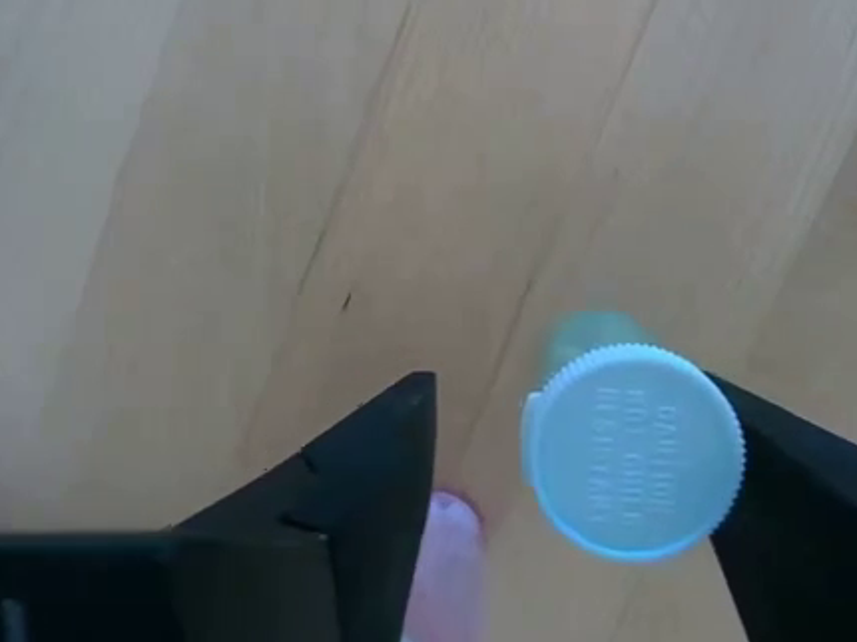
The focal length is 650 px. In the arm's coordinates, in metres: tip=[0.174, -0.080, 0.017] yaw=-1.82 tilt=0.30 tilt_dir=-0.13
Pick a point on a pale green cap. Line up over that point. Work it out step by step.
Pale green cap: pixel (634, 451)
Going straight down, the gripper lands at: (555, 405)
Gap right in the picture ≈ 0.008 m
Gap up in the picture ≈ 0.003 m
Picture right, in the arm's axes = (cos(yaw), sin(yaw)) = (cos(-1.82), sin(-1.82)) = (-0.247, -0.969)
Picture up, in the arm's axes = (-sin(yaw), cos(yaw)) = (0.969, -0.247)
Move = gap right × picture right + gap up × picture up = 0.008 × (-0.247, -0.969) + 0.003 × (0.969, -0.247) = (0.001, -0.008) m
New position = tip + move = (0.174, -0.080) + (0.001, -0.008) = (0.175, -0.088) m
Length of the move = √(0.001² + (-0.008)²) = 0.008 m
Lined up already (within 0.02 m)? 0.008 < 0.02, so yes
